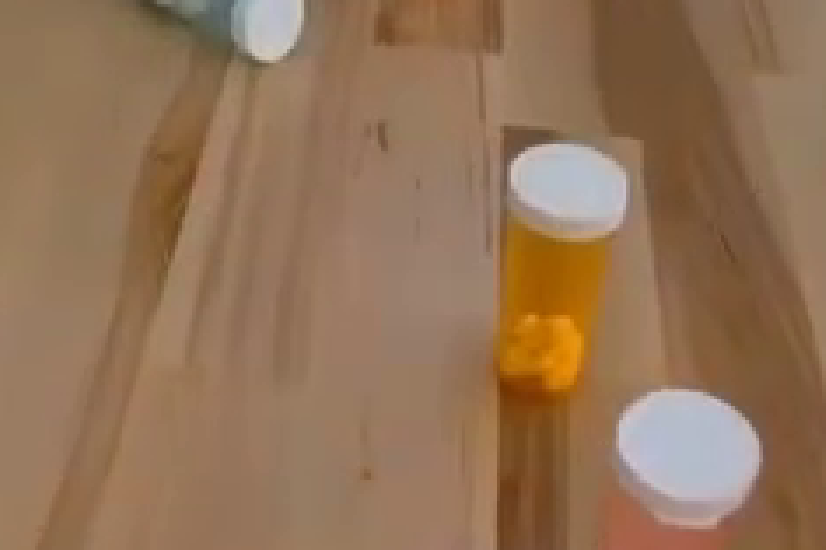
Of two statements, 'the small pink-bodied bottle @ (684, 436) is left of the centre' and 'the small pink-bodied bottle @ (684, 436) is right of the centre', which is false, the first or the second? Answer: the first
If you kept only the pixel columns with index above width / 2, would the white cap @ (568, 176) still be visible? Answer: yes
